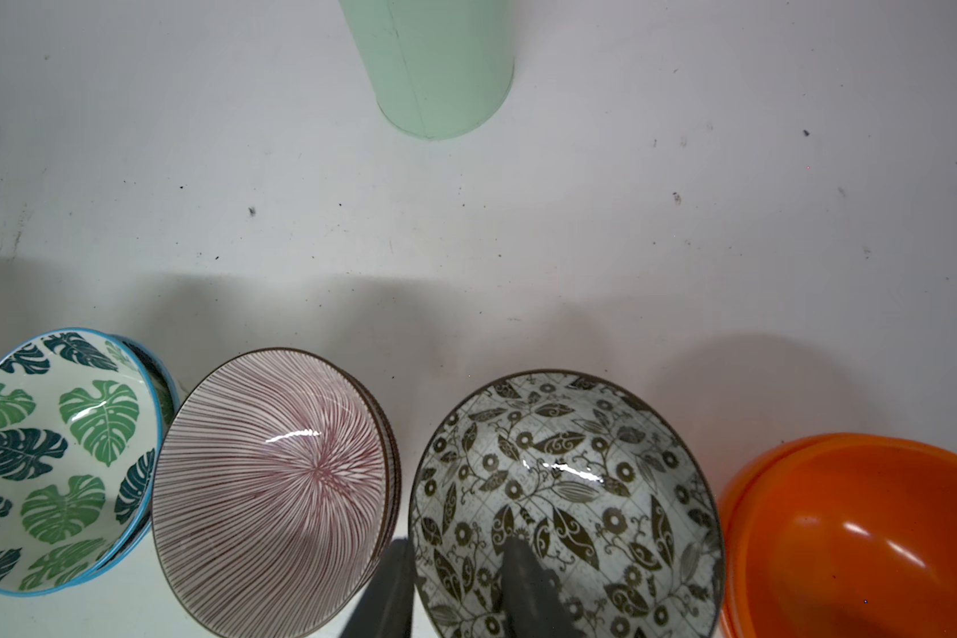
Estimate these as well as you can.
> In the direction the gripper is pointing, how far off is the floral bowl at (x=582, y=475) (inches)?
I'd say 3.2 in.
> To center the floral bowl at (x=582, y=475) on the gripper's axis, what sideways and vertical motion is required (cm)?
It's 6.5 cm right and 5.3 cm down in the gripper's frame.
